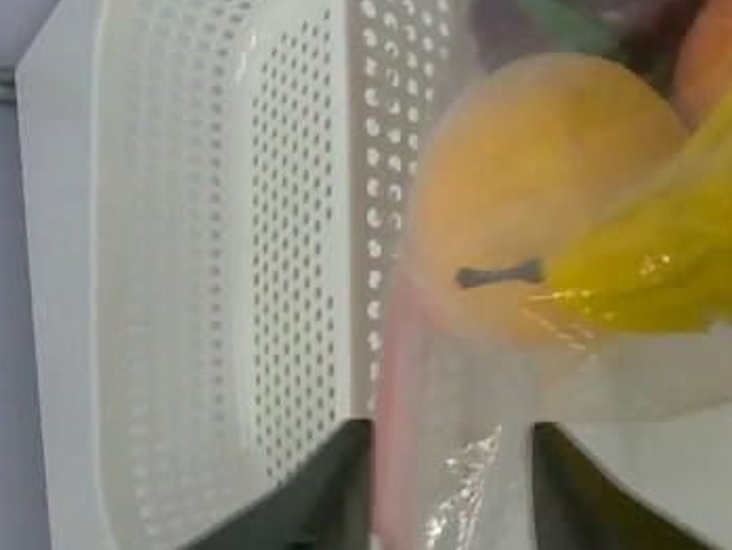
I'm checking: point [191, 496] further than 300 millimeters from the camera?
(a) No
(b) Yes
(b) Yes
Relative to point [701, 414], how far back does point [139, 273] sit?
(a) 216 millimeters
(b) 82 millimeters
(c) 350 millimeters
(d) 134 millimeters
(a) 216 millimeters
how much farther is point [84, 263] compared to point [229, 494]
(a) 132 millimeters
(b) 245 millimeters
(b) 245 millimeters
Would you say point [296, 133] sits under 300 millimeters away from the camera?
(a) Yes
(b) No
(b) No
Let me know the depth of point [214, 355].
(a) 507 millimeters
(b) 748 millimeters
(a) 507 millimeters
